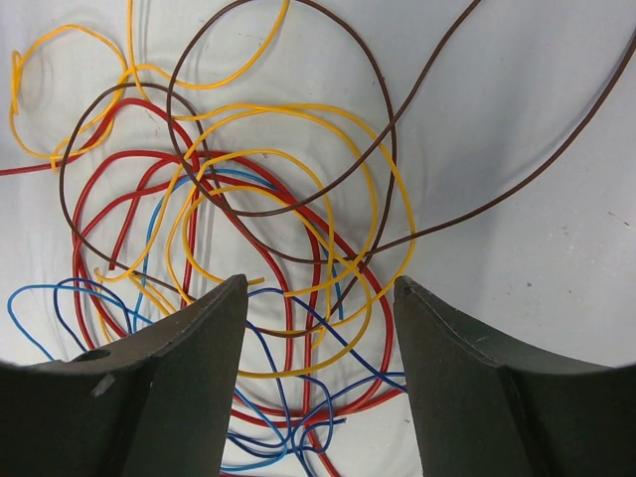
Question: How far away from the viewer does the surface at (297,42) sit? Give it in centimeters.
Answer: It's roughly 16.4 cm from the lens.

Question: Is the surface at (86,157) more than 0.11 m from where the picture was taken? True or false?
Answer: True

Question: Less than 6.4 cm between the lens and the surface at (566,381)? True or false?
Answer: True

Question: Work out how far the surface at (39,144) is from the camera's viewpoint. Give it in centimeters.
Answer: I'd say 23.5 cm.

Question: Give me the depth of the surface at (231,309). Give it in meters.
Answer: Around 0.121 m.

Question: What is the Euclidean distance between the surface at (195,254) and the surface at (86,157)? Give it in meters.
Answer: It's about 0.089 m.

